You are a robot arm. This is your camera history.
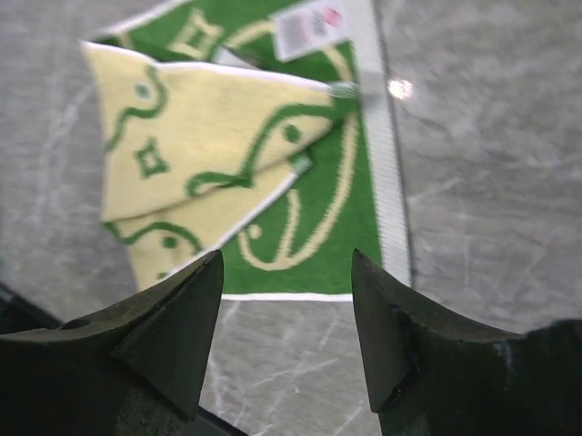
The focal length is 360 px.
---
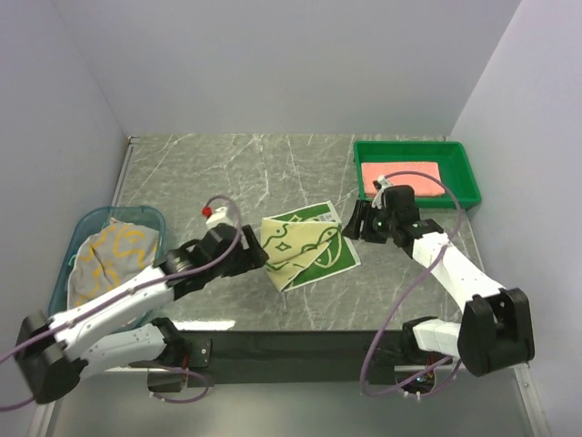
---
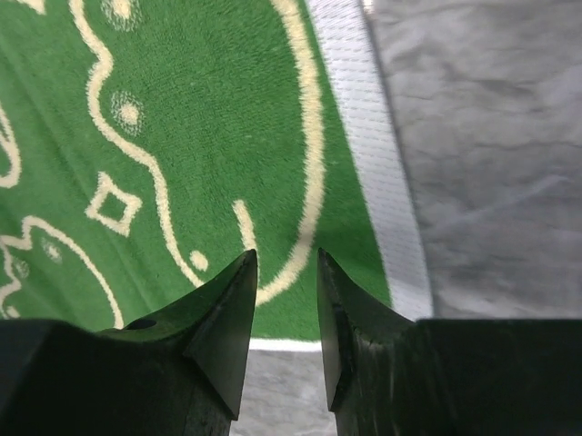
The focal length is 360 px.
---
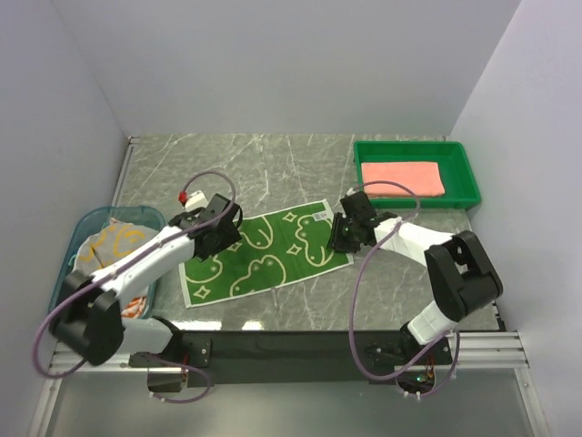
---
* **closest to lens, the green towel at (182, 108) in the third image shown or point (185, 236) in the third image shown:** green towel at (182, 108) in the third image shown
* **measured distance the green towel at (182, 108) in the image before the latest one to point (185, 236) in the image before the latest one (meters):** 0.067
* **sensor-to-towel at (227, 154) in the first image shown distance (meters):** 0.251
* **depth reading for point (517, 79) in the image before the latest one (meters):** 0.109
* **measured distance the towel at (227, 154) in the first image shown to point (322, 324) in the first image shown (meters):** 0.141
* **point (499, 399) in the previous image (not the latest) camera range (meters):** 0.030
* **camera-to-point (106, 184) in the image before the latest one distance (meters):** 0.191
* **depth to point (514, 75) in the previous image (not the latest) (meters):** 0.109
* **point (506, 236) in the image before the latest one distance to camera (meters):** 0.131
